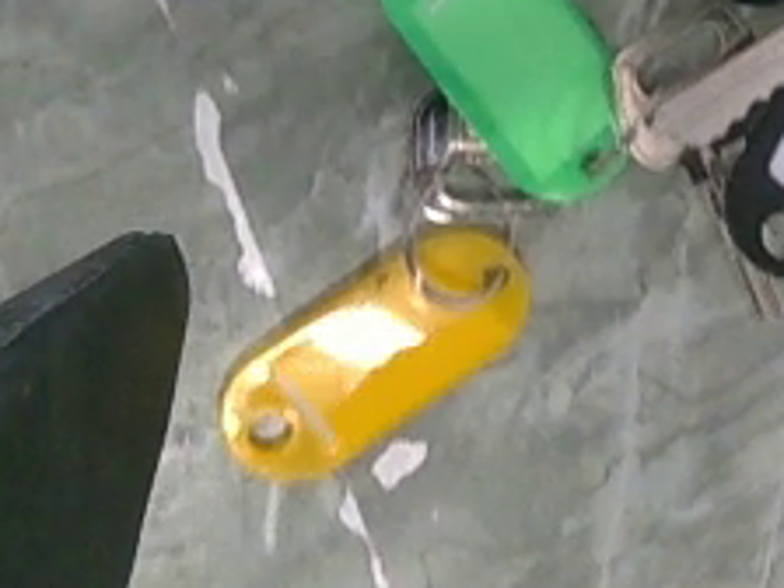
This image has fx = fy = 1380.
(1) Is the yellow key at (x=432, y=313) narrow enough for gripper fingers that max out at 50 mm? True or false?
Solution: true
(2) which way does the yellow key at (x=432, y=313) move in the image to get to the green tag at (x=477, y=5), up or down?
Solution: up
